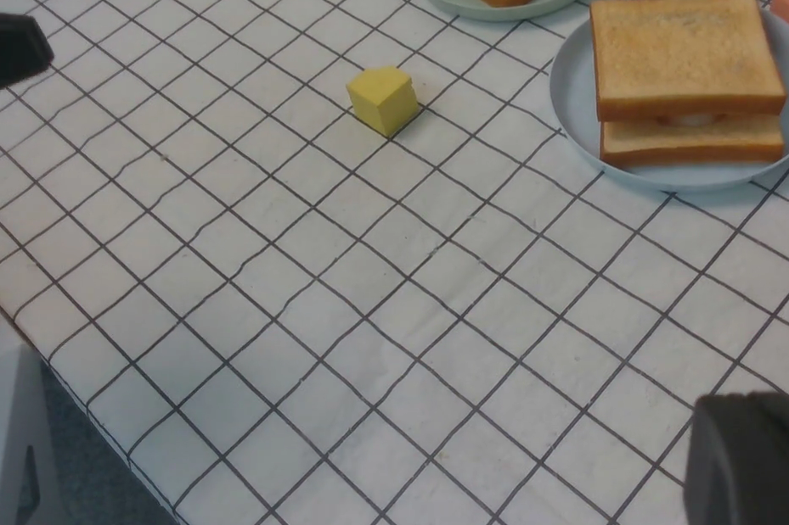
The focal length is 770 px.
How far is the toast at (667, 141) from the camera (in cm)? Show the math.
Real size ≈ 11.5 cm
Edges: (602, 144), (782, 137)
Size in the image = √((782 - 602)² + (144 - 137)²) = 180 px
Distance from the camera = focal length · real size / size in the image = 770 · 11.5 / 180 = 49.2 cm
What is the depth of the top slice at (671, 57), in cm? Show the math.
Real size ≈ 11.4 cm
Edges: (596, 61), (770, 53)
Size in the image = √((770 - 596)² + (61 - 53)²) = 174 px
Distance from the camera = focal length · real size / size in the image = 770 · 11.4 / 174 = 50.4 cm
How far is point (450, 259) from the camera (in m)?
0.516
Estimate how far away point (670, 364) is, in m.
0.457
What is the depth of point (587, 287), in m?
0.493
